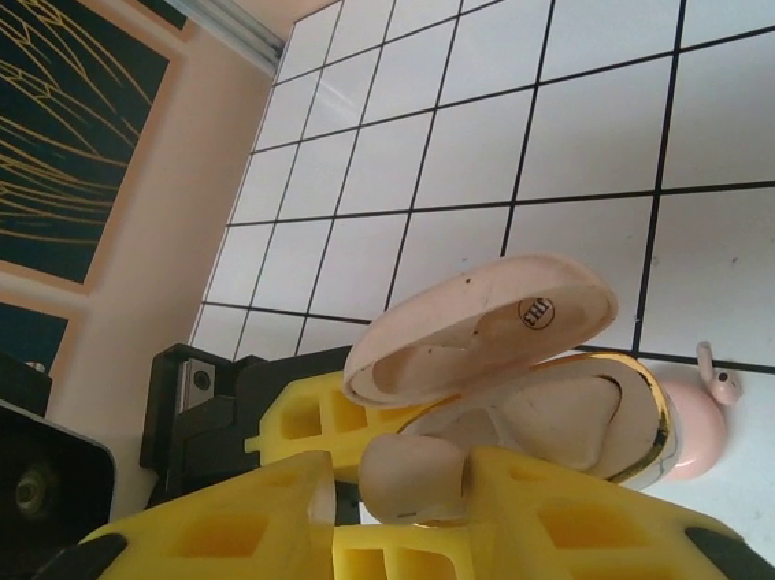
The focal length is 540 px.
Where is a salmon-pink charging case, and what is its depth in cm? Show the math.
Location: (468, 344)
Endpoints: (375, 321), (658, 385)
Apparent size = √((658 − 375)² + (385 − 321)²) = 290 px
Real size ≈ 4.9 cm
Distance = focal length × real size ÷ apparent size = 540 × 4.9 ÷ 290 = 9.1 cm
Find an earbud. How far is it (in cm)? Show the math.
Location: (411, 473)
Endpoints: (359, 478), (462, 478)
Apparent size = 462 − 359 = 103 px
Real size ≈ 1.8 cm
Distance = focal length × real size ÷ apparent size = 540 × 1.8 ÷ 103 = 9.4 cm
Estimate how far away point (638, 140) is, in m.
0.34
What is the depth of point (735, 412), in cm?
26.4
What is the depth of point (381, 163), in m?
0.51
